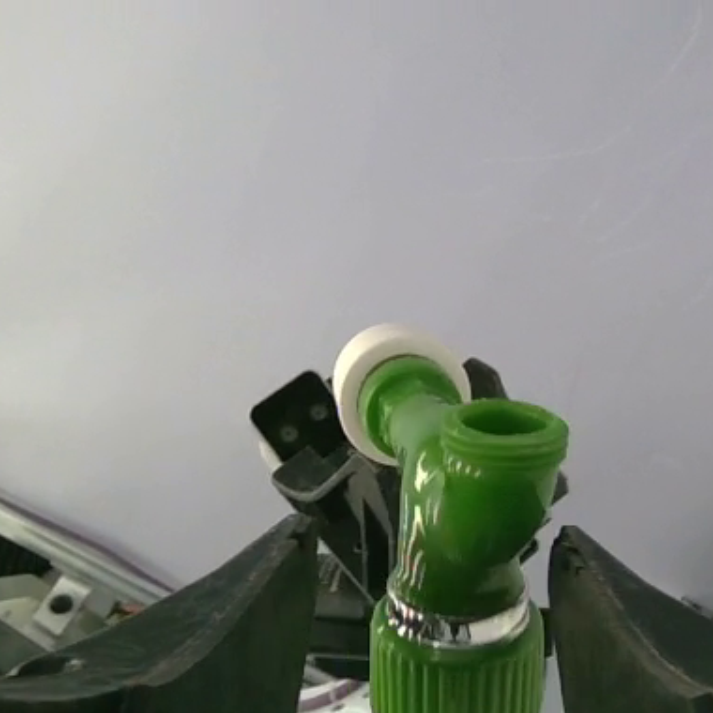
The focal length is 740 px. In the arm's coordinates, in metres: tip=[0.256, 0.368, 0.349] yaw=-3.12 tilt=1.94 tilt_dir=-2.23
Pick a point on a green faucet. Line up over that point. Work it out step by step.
Green faucet: pixel (460, 546)
Going straight down, the gripper lands at: (461, 556)
Error right in the image ≈ 0.001 m
Error up in the image ≈ 0.006 m
Image right, in the arm's axes = (cos(yaw), sin(yaw)) = (cos(-3.12), sin(-3.12)) = (-1.000, -0.022)
Image up, in the arm's axes = (-sin(yaw), cos(yaw)) = (0.022, -1.000)
Move = error right × image right + error up × image up = 0.001 × (-1.000, -0.022) + 0.006 × (0.022, -1.000) = (-0.001, -0.006) m
Target = tip + move = (0.256, 0.368) + (-0.001, -0.006) = (0.255, 0.362) m
Length of the move = √((-0.001)² + (-0.006)²) = 0.006 m
Lined up before the move (within 0.02 m)? 0.006 < 0.02, so yes
